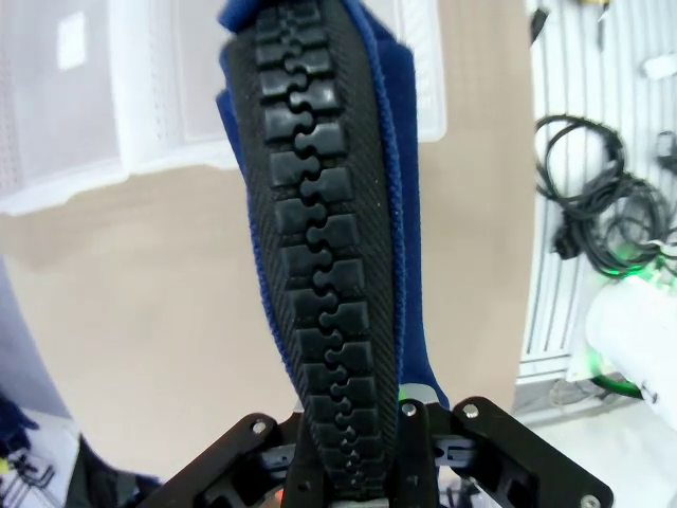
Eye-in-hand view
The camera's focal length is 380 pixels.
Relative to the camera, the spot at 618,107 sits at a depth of 391 mm.
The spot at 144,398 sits 408 mm from the camera.
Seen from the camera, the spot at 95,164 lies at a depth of 304 mm.
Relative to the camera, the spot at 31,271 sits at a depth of 352 mm.
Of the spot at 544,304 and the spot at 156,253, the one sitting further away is the spot at 544,304.
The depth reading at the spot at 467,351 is 367 mm.
